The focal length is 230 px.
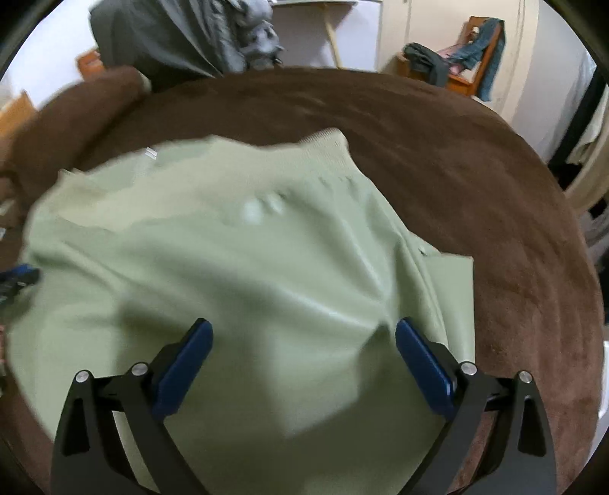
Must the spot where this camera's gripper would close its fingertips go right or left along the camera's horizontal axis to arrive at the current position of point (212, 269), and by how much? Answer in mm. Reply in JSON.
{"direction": "left", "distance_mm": 54}

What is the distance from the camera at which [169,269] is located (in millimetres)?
132

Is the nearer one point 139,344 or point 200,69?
point 139,344

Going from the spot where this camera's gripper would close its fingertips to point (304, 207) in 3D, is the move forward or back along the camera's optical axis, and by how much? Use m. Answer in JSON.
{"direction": "forward", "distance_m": 0.024}

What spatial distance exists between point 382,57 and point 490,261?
58.15 inches

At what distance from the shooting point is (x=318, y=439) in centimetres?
9.4

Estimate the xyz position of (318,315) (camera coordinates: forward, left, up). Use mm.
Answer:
(123, -8, -33)

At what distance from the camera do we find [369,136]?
0.741 feet

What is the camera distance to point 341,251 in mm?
139

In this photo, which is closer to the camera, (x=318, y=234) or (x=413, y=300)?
(x=413, y=300)

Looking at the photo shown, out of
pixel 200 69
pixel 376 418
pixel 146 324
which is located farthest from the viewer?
pixel 200 69

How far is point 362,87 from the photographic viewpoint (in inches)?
12.28

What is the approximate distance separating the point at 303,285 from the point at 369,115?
23.8 cm

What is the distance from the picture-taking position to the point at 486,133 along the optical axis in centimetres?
24.3

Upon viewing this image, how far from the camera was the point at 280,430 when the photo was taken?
9.7 centimetres

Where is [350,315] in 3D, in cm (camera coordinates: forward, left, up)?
(12.4, -2.6, -3.4)

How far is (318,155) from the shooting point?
0.185m

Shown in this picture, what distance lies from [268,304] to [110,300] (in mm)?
117

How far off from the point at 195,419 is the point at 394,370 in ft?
0.376

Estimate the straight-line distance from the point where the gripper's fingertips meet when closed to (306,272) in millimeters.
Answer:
25

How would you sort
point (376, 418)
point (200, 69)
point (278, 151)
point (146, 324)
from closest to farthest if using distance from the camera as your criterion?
1. point (376, 418)
2. point (146, 324)
3. point (278, 151)
4. point (200, 69)

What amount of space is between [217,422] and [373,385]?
0.288ft

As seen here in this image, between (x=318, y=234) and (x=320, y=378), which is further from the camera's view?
(x=318, y=234)

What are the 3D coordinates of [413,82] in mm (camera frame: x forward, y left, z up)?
(345, -222, 343)

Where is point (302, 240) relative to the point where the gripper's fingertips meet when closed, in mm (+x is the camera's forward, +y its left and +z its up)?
(17, 1, 44)

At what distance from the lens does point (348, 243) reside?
0.139 meters

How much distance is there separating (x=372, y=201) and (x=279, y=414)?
0.144 meters
